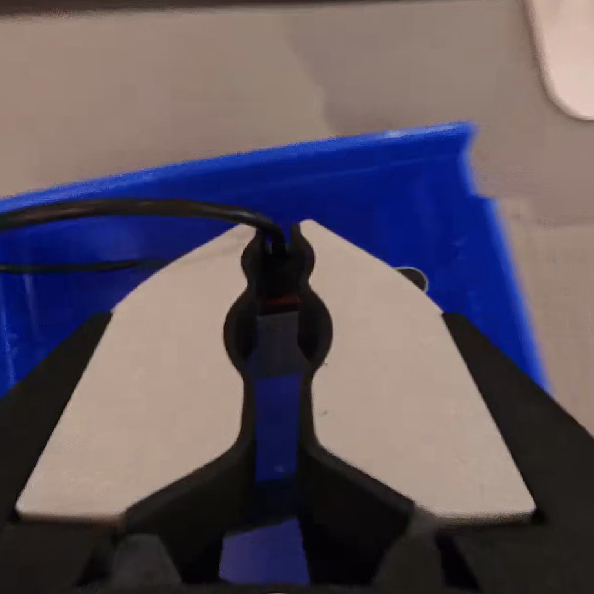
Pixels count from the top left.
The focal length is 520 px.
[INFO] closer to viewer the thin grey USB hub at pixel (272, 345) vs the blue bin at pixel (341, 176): thin grey USB hub
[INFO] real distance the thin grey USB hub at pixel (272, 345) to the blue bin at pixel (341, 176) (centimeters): 12
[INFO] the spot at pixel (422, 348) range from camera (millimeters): 88
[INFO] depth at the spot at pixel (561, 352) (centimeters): 32
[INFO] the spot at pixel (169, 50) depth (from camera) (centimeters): 31
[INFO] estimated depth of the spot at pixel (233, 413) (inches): 3
